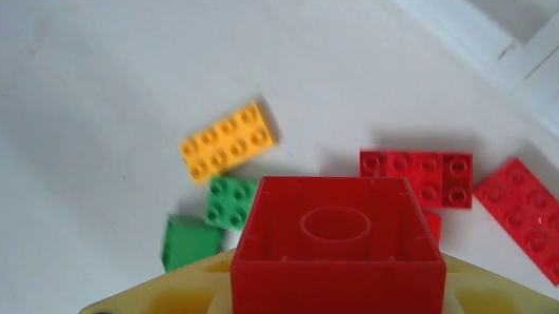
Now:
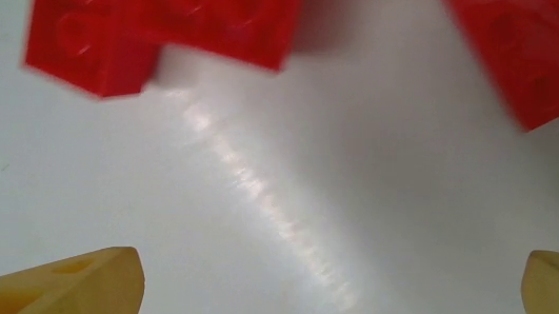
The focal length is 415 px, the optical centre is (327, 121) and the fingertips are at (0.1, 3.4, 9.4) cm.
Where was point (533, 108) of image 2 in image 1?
[556, 275]
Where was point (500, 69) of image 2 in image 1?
[537, 259]
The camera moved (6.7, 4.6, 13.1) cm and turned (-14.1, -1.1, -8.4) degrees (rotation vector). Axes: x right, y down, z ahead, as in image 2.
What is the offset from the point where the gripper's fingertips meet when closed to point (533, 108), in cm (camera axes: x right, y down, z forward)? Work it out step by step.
Same point in image 1: (556, 275)
Lens distortion: small
With the camera's turn undone = (556, 275) rotated by (14.1, 1.1, 8.4) degrees = (534, 198)
Disparity in y = 198 - 108 = 90 px
Pixels from centre = 198 - 121 = 77 px
Depth = (focal length × move down - pixels from centre × move ahead) / disparity = (415 × 4.6 - 77 × 13.1) / 90 = (1909 - 1008.7) / 90 = 900.3 / 90 = 10.0 cm
Right of the camera = (x - centre x) × depth / focal length = (533 - 327) × 10.0 / 415 = 5.0 cm
Down from the camera = (y - centre y) × depth / focal length = (108 - 121) × 10.0 / 415 = -0.3 cm
Offset = (right, down, depth) - fingertips = (5.0, -0.3, 10.0) - (0.1, 3.4, 9.4) = (4.9, -3.7, 0.6) cm
Would closing now pinch that exact spot? no
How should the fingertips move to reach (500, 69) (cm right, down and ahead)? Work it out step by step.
Same point in image 1: (537, 259)
Lens distortion: small
With the camera's turn undone = (537, 259) rotated by (14.1, 1.1, 8.4) degrees = (521, 181)
Disparity in y = 181 - 69 = 112 px
Pixels from centre = 181 - 121 = 60 px
Depth = (focal length × move down - pixels from centre × move ahead) / disparity = (415 × 4.6 - 60 × 13.1) / 112 = (1909 - 786) / 112 = 1123 / 112 = 10.0 cm
Right of the camera = (x - centre x) × depth / focal length = (500 - 327) × 10.0 / 415 = 4.2 cm
Down from the camera = (y - centre y) × depth / focal length = (69 - 121) × 10.0 / 415 = -1.3 cm
Offset = (right, down, depth) - fingertips = (4.2, -1.3, 10.0) - (0.1, 3.4, 9.4) = (4.1, -4.7, 0.6) cm
Would closing now pinch that exact spot? no
